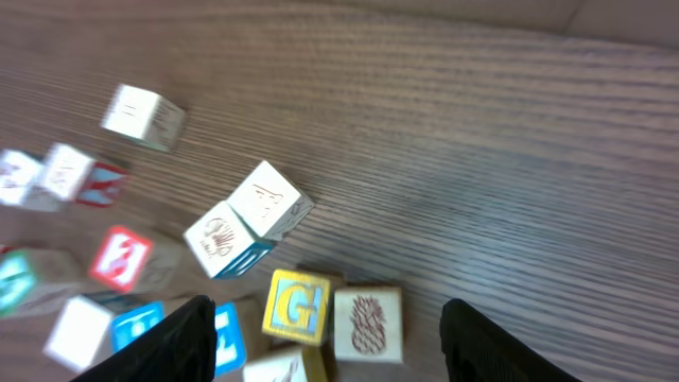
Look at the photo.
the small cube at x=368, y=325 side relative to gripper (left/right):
Right
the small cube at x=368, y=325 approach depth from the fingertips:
4.4 cm
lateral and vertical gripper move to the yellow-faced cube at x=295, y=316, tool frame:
2.0 cm left and 5.1 cm down
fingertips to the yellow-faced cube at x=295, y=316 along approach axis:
5.1 cm
